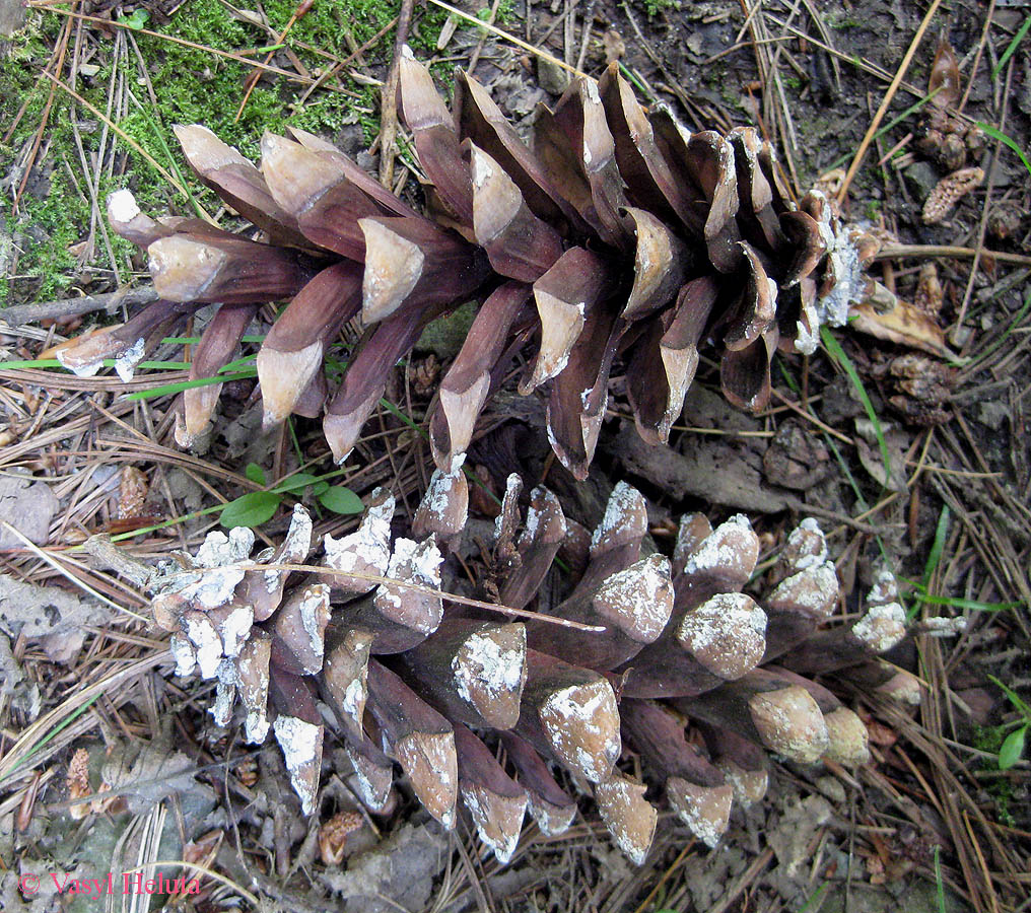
How far back from the lens is the tan scale tip at 583,727?
about 13.6 centimeters
please estimate depth for the pine cone at 509,248
about 14.4 centimeters
Estimate the true distance between the tan scale tip at 583,727 and the pine cone at 509,248.
about 7.0 centimeters
What is the distance between the camera and pixel 78,168?
about 18.8 centimeters
depth of pixel 487,782
about 15.1 centimeters
What's the z-distance of pixel 301,500 from the camera?
about 18.8 centimeters
What is the Euclidean distance between pixel 487,782 and pixel 301,500?
about 6.7 centimeters
From the viewpoint of this shot, is pixel 933,648 under 9 centimeters away? Return a boolean.
false
